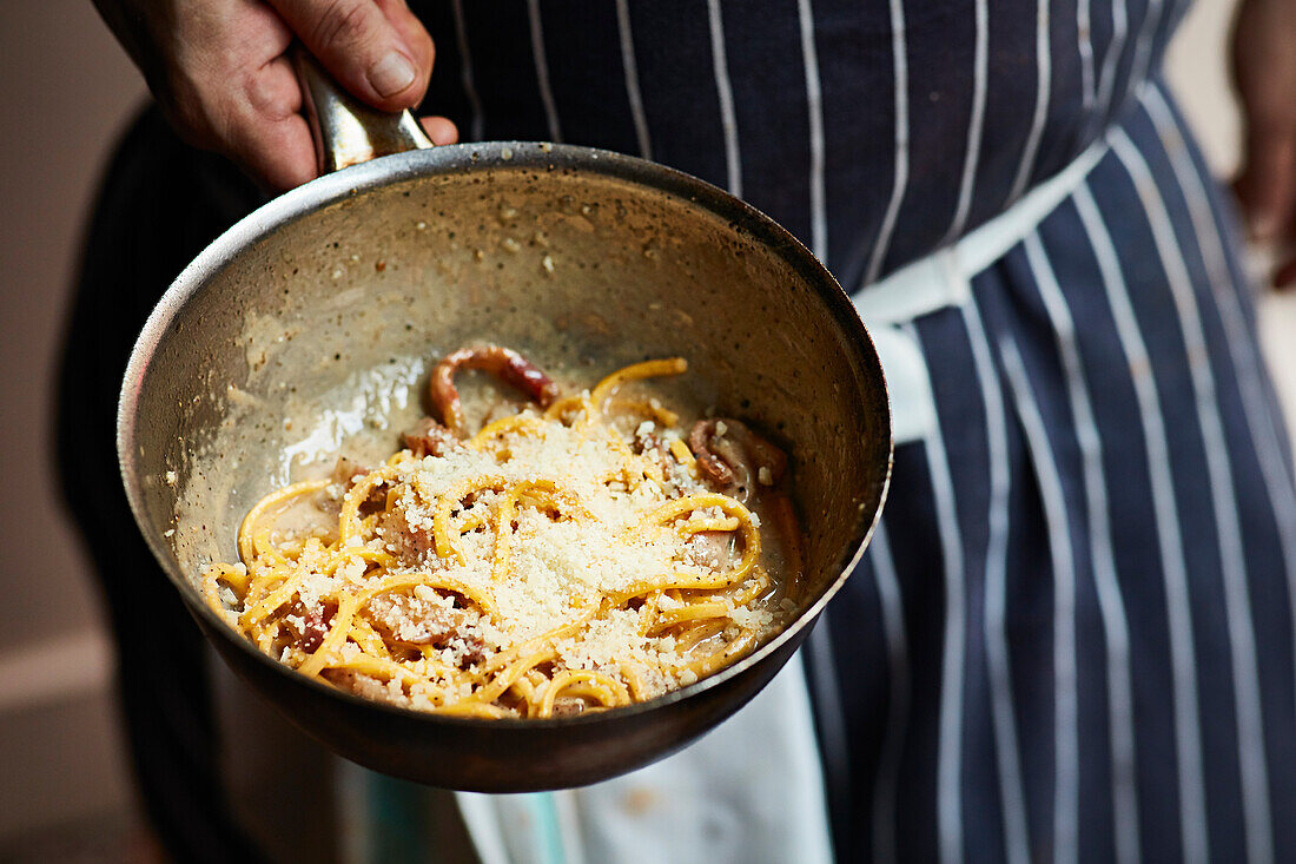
### What's the depth to the pan rim (cm)?
approximately 46.7 cm

### Along the viewing direction, how far away is the pasta (cm)?
approximately 44.6 cm

### how far away is the bacon piece at 495,368 from the camera in this shot
(in cm)
approximately 50.3 cm

### Is the surface at 727,440 in excess of 70 cm from the lens?
no

### how far is it the bacon piece at 495,368 to the surface at 727,440
(in cm)
approximately 7.8 cm

### Which has the lower depth value, the surface at 920,409 or the surface at 415,480?
the surface at 415,480

